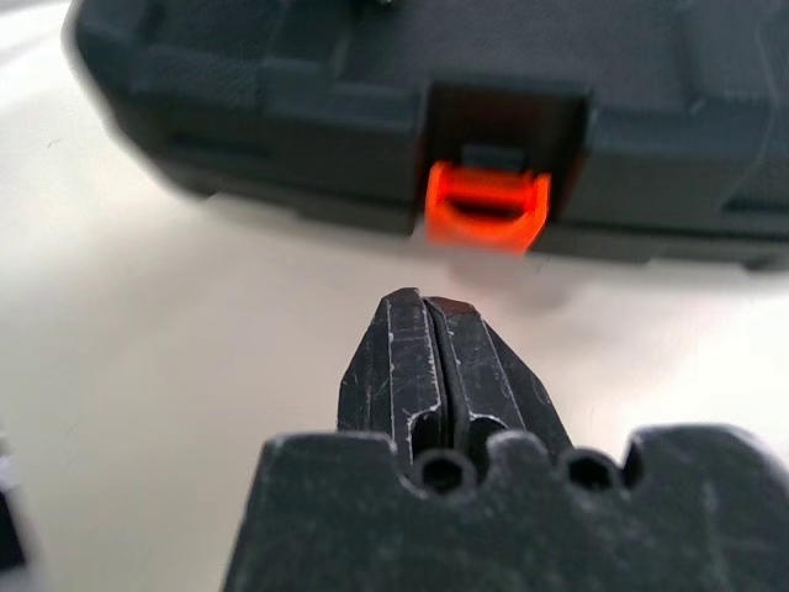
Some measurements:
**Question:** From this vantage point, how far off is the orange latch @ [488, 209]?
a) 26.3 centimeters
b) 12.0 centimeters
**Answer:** b) 12.0 centimeters

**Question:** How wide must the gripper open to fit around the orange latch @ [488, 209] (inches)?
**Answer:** 0.7 inches

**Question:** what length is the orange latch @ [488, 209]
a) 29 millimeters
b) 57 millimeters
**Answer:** a) 29 millimeters

